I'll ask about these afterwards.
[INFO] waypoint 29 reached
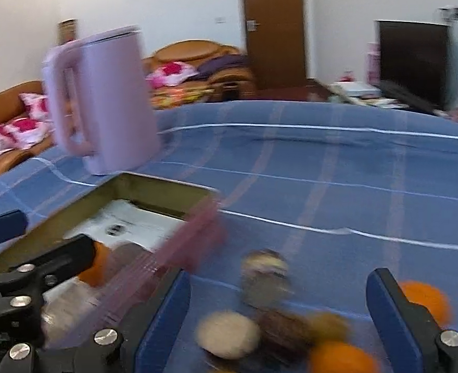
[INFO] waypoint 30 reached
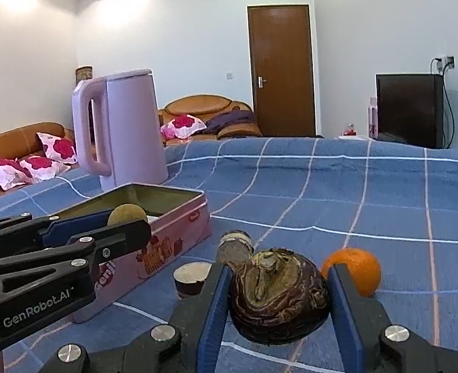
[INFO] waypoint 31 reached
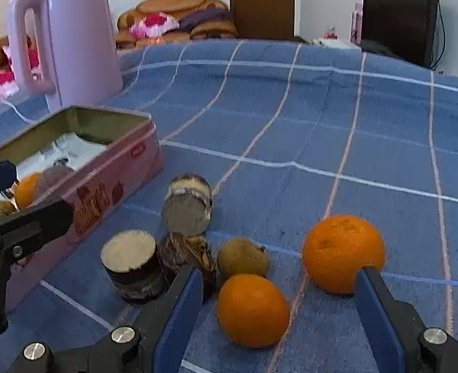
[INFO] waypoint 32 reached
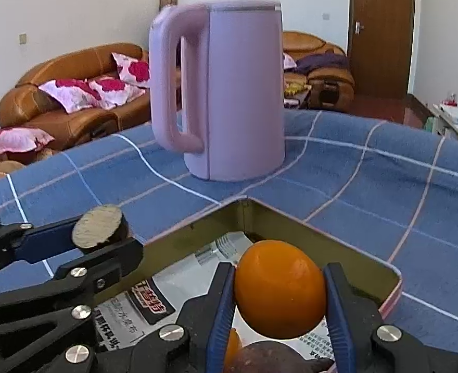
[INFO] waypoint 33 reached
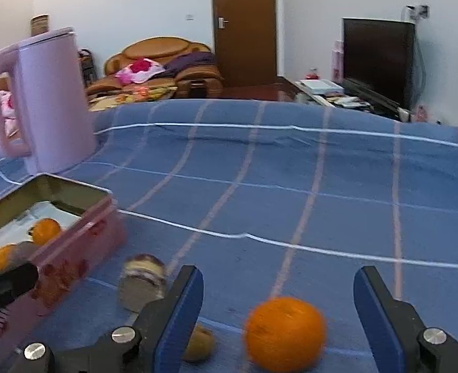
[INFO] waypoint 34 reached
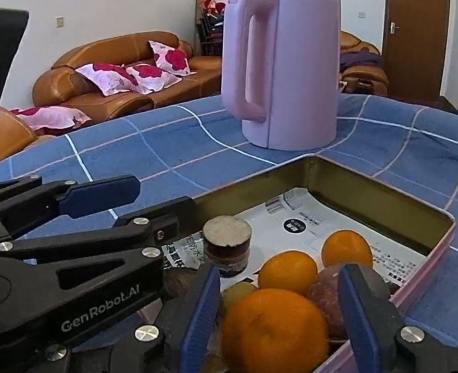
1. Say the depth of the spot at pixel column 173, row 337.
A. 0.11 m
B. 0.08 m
B.
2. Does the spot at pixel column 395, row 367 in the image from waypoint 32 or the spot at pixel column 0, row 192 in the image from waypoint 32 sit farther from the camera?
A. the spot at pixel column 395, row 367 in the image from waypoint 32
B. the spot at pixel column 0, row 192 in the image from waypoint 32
B.
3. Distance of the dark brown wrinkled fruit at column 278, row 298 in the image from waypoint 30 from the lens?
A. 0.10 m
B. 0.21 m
A.
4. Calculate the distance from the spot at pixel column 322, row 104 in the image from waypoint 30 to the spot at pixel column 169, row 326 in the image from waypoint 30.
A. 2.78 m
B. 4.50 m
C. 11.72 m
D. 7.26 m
B.
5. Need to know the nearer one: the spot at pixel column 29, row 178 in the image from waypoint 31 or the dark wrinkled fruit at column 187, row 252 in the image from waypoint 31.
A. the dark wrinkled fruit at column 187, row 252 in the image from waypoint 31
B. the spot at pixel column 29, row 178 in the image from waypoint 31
A.
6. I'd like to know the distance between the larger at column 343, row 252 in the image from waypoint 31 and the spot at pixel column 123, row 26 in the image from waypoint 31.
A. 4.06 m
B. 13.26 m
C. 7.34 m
A.
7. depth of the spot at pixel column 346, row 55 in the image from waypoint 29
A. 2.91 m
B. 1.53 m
A.
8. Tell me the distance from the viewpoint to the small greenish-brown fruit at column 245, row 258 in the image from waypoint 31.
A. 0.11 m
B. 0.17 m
B.
